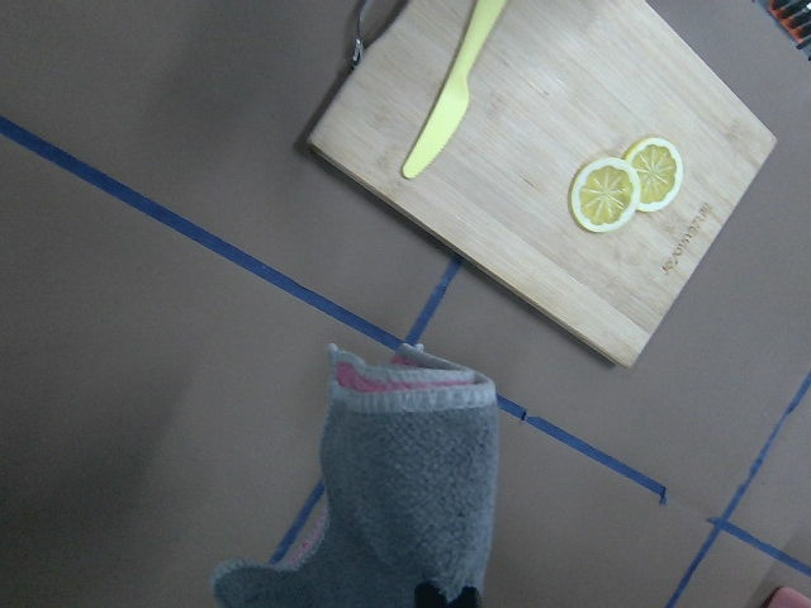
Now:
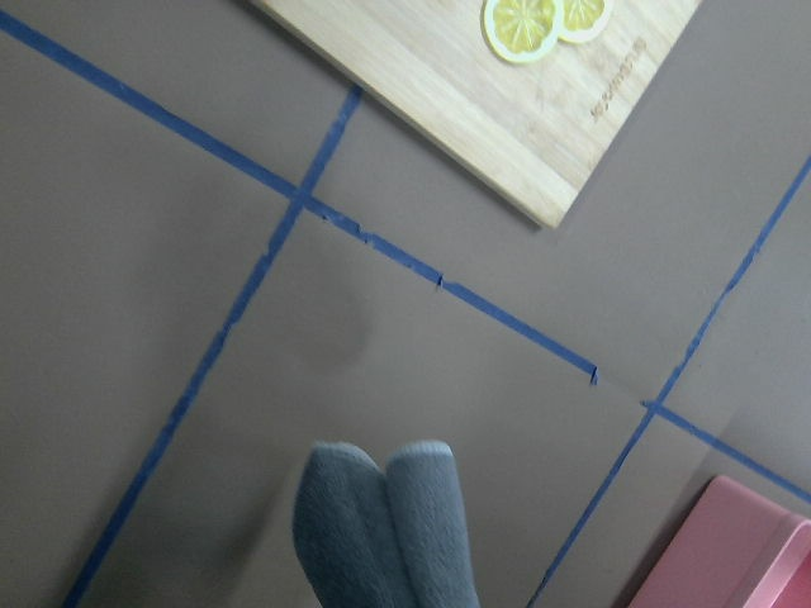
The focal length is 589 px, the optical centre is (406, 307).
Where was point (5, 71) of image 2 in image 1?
[173, 260]
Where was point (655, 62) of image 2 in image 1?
[720, 221]
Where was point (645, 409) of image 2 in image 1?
[712, 525]
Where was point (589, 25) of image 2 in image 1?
[662, 197]
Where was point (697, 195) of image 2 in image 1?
[758, 330]
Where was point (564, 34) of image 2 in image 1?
[641, 206]
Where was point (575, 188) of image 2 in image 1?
[648, 332]
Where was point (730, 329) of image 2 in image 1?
[791, 449]
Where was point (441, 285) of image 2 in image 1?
[525, 419]
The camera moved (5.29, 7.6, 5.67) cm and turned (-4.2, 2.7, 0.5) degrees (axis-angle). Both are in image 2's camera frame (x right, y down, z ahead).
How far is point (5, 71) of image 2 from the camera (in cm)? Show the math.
In image 1: (173, 260)
Lens distortion: small
Corrected for the turn = (173, 260) rotated by (4.2, -2.7, -0.5) degrees = (137, 217)
Parallax in y = 217 - 71 = 146 px
Pixels from centre = 217 - 307 = -90 px
Depth = (focal length * move down - pixels from centre * move ahead) / parallax = (589 * 7.6 - (-90) * 5.67) / 146 = (4476.4 - (-510.3)) / 146 = 4986.7 / 146 = 34.2 cm
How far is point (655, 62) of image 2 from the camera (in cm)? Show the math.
In image 1: (720, 221)
Lens distortion: small
Corrected for the turn = (720, 221) rotated by (4.2, -2.7, -0.5) degrees = (688, 176)
Parallax in y = 176 - 62 = 114 px
Pixels from centre = 176 - 307 = -131 px
Depth = (focal length * move down - pixels from centre * move ahead) / parallax = (589 * 7.6 - (-131) * 5.67) / 114 = (4476.4 - (-742.77)) / 114 = 5219.17 / 114 = 45.8 cm
